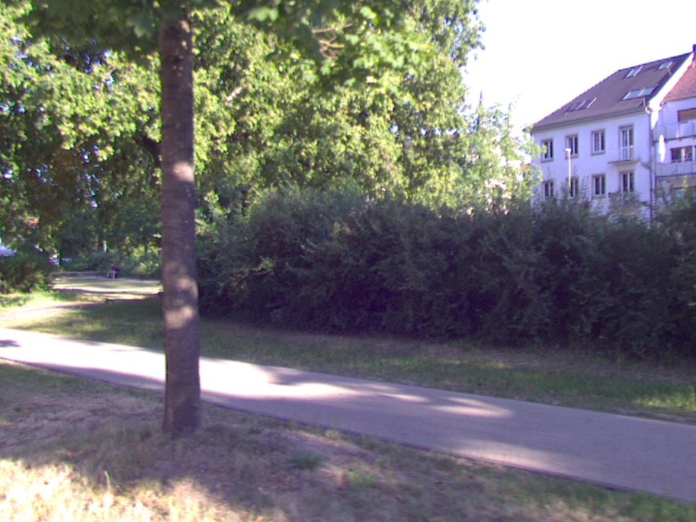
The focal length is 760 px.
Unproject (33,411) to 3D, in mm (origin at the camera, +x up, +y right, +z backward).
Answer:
(-1972, -4199, -10537)

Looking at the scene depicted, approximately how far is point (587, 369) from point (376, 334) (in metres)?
3.18

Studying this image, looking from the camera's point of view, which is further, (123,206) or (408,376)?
(123,206)

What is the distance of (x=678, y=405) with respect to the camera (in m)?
7.83

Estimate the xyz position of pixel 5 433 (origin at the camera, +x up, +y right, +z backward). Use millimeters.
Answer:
(-2012, -4104, -9476)

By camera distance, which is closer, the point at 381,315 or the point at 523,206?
the point at 381,315

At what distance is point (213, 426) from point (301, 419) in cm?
102

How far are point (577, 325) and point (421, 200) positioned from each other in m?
8.60

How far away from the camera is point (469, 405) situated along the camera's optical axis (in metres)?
9.21

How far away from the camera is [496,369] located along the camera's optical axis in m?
9.55

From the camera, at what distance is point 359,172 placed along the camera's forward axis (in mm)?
16492

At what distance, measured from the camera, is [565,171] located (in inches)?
2376

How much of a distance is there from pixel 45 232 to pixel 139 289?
1714 inches

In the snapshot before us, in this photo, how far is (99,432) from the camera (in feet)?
29.4

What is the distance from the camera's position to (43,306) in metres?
25.1

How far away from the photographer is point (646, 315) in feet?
27.4

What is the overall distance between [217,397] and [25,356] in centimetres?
830

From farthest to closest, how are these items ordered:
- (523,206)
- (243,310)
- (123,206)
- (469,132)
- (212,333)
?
(523,206) → (123,206) → (469,132) → (212,333) → (243,310)

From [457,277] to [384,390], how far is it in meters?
1.91

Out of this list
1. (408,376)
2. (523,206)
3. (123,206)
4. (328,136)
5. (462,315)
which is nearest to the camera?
(462,315)

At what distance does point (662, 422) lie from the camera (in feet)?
25.0

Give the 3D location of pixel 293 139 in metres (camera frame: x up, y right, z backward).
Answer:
(3.16, -1.42, -20.44)

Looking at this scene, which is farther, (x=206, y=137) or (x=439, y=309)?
(x=206, y=137)
